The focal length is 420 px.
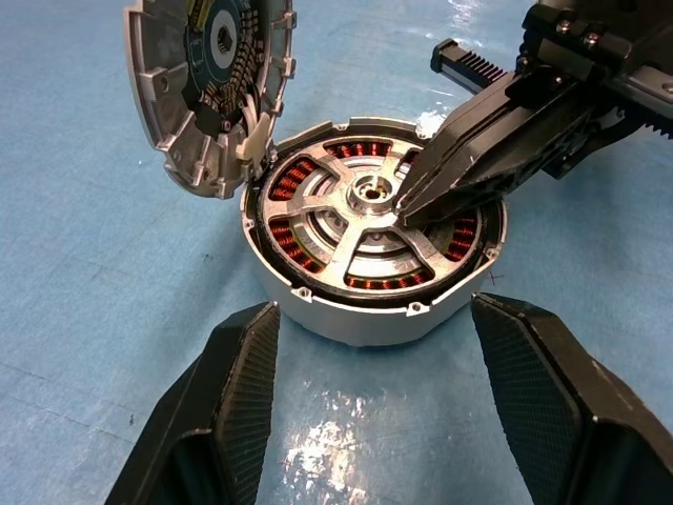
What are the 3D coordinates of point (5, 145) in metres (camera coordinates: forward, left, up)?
(0.181, 0.149, 0.050)

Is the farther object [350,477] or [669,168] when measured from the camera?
[669,168]

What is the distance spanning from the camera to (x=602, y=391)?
2.54 inches

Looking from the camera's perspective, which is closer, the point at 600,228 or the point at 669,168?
the point at 600,228

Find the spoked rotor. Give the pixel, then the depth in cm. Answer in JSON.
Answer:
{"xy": [314, 225], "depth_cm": 13.6}

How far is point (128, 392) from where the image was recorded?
0.415 ft

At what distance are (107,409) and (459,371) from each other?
111mm

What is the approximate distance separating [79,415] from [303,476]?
6.9cm

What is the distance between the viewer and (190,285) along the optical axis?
14.9cm

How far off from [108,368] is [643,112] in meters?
0.181

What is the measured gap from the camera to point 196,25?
0.322ft

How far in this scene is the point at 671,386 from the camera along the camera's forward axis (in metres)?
0.138

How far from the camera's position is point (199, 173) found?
0.351 ft

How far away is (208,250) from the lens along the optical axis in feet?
0.519

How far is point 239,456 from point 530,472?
0.054 meters

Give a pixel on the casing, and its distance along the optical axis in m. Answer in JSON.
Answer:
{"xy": [358, 322], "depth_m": 0.119}

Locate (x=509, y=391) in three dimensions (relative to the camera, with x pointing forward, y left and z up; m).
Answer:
(0.088, -0.037, -0.029)

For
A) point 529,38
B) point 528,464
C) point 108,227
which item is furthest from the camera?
point 108,227

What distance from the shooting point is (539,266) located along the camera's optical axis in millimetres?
161
